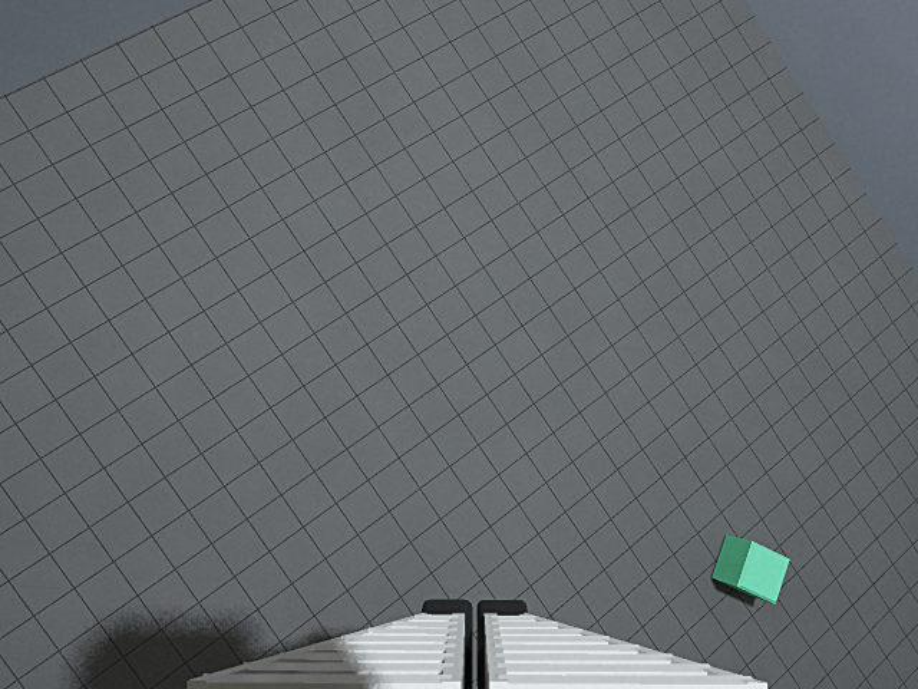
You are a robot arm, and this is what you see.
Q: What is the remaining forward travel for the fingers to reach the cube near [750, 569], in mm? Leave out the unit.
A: 230
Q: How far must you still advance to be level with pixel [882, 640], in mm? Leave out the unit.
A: 277
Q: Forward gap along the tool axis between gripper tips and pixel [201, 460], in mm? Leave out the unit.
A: 187
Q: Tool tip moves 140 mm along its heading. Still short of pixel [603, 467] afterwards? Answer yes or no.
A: Yes.
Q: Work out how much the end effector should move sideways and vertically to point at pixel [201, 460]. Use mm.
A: left 130 / up 7
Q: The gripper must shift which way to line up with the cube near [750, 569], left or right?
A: right
